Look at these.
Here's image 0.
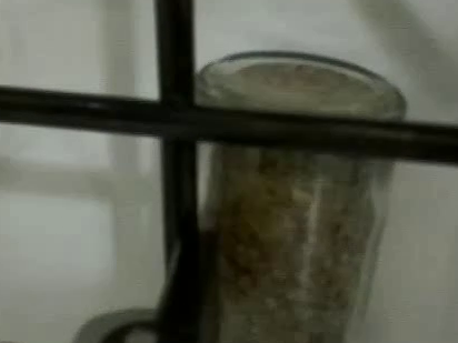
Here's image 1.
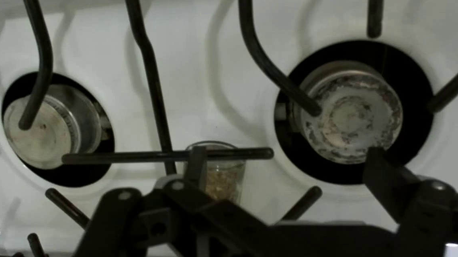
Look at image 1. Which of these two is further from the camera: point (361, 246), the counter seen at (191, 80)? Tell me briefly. The counter seen at (191, 80), by depth.
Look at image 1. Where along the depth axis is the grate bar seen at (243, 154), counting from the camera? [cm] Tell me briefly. 16.5 centimetres from the camera.
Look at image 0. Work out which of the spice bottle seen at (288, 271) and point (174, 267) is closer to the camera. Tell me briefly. Point (174, 267) is the nearer one.
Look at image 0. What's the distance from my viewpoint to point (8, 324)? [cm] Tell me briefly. Around 23.7 centimetres.
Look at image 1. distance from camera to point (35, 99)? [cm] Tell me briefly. The camera is 17.6 centimetres from point (35, 99).
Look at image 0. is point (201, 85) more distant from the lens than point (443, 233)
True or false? false
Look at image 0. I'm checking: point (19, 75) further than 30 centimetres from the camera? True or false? false
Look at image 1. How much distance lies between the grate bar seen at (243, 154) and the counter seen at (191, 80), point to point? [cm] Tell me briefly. Best guess: 7.5 centimetres.
